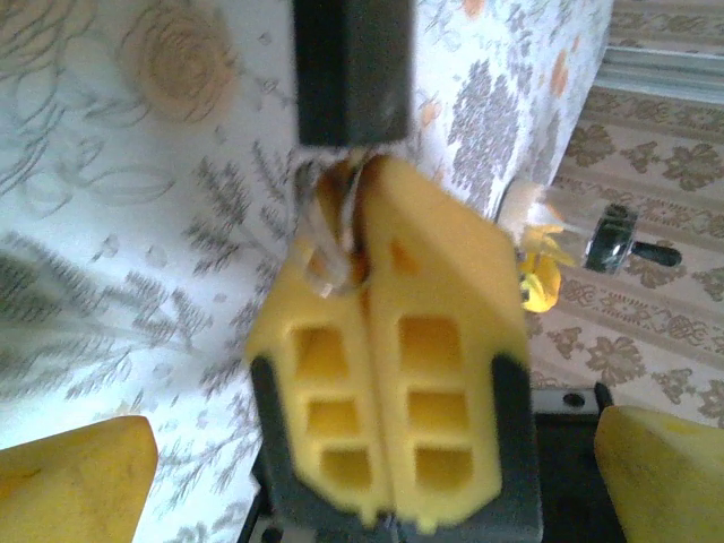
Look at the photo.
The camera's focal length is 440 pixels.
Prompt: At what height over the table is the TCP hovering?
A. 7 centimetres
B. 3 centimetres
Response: A.

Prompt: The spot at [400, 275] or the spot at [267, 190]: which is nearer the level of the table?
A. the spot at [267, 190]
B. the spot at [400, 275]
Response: A.

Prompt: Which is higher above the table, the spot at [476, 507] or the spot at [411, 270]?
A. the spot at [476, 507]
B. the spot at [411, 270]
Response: A.

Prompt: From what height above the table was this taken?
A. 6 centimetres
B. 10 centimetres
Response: B.

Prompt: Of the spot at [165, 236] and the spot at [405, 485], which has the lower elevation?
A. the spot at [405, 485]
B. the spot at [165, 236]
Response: B.

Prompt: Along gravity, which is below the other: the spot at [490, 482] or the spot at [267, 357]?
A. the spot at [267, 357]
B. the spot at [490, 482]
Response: A.

